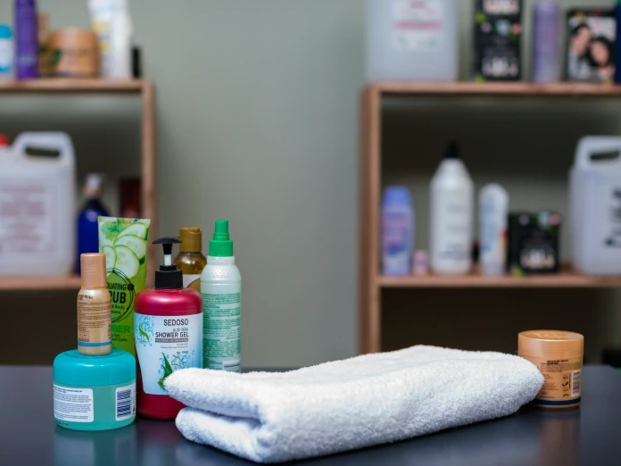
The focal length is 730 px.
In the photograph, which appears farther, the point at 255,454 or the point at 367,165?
the point at 367,165

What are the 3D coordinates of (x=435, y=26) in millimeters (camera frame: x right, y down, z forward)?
(319, -527, 1880)

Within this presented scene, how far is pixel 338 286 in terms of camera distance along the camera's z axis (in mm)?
2178

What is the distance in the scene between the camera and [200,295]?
0.73m

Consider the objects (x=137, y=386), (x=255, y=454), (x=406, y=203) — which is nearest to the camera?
(x=255, y=454)

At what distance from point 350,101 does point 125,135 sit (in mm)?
662

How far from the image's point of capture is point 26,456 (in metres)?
0.62

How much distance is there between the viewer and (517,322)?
222 centimetres

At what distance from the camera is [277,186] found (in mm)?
2161

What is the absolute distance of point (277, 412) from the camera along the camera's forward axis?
583 millimetres

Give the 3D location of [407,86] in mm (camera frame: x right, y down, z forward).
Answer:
(242, -367, 1843)

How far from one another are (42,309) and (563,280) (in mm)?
1450

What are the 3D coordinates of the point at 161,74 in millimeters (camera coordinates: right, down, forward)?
(-433, -459, 2122)

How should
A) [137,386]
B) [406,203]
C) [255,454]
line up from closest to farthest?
[255,454], [137,386], [406,203]

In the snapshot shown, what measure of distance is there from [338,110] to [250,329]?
697mm

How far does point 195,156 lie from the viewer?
214cm

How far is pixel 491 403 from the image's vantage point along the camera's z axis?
715 millimetres

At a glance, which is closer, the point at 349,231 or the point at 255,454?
the point at 255,454

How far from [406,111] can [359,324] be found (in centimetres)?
64

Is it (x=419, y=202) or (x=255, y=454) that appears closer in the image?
(x=255, y=454)

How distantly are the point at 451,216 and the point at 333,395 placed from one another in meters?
1.32

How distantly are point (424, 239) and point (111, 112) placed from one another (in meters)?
0.99

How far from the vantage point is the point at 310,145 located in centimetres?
216
